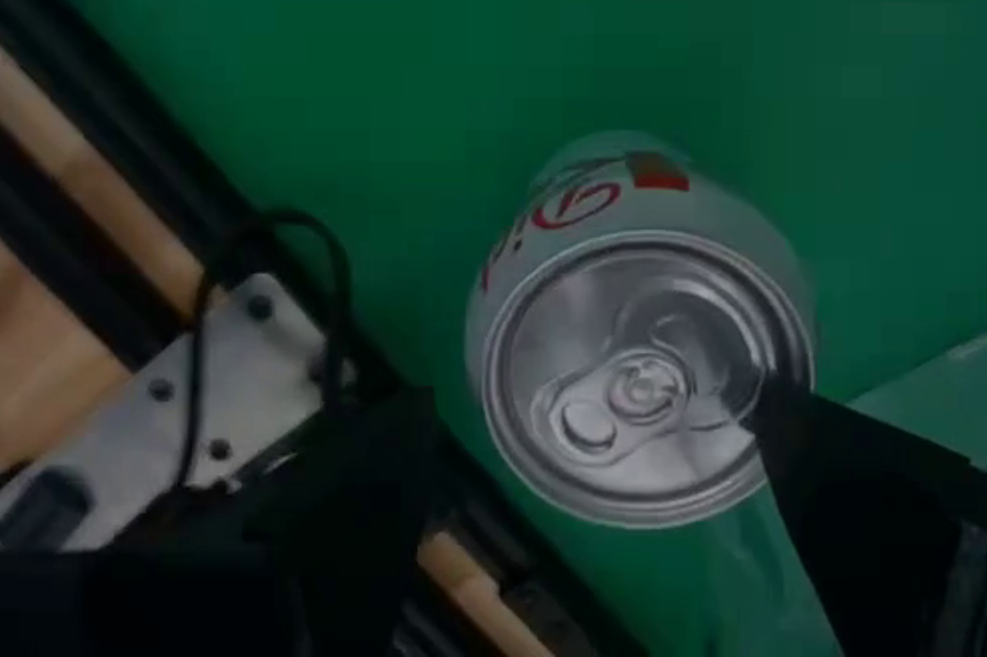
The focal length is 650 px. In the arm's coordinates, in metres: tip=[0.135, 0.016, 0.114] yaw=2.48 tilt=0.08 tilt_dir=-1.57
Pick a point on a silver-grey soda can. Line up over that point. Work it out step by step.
Silver-grey soda can: at (640, 378)
Where the gripper would land: (593, 413)
Offset right in the image ≈ 0.009 m
Offset up in the image ≈ 0.007 m
Image right, in the arm's axes = (cos(yaw), sin(yaw)) = (cos(2.48), sin(2.48)) = (-0.789, 0.614)
Image up, in the arm's axes = (-sin(yaw), cos(yaw)) = (-0.614, -0.789)
Move = offset right × image right + offset up × image up = 0.009 × (-0.789, 0.614) + 0.007 × (-0.614, -0.789) = (-0.011, 0.000) m
New position = tip + move = (0.135, 0.016) + (-0.011, 0.000) = (0.124, 0.016) m
Distance to move = √((-0.011)² + 0.000²) = 0.011 m
Already lined up (within 0.02 m)? 0.011 < 0.02, so yes
